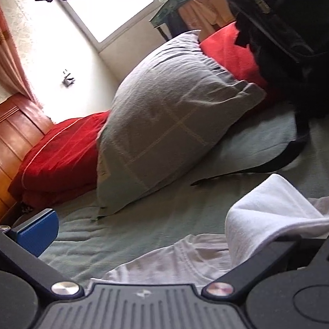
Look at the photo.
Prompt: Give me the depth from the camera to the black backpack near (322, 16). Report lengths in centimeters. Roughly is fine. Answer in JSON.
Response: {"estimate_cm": 28}

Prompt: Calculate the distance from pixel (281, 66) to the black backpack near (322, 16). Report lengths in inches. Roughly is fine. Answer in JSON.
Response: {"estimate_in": 4}

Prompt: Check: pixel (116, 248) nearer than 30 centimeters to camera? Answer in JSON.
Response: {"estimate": false}

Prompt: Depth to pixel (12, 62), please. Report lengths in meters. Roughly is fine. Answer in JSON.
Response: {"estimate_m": 1.35}

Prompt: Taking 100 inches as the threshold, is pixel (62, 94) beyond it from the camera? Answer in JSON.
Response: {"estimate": false}

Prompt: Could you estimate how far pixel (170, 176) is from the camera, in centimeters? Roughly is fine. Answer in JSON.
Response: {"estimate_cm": 53}

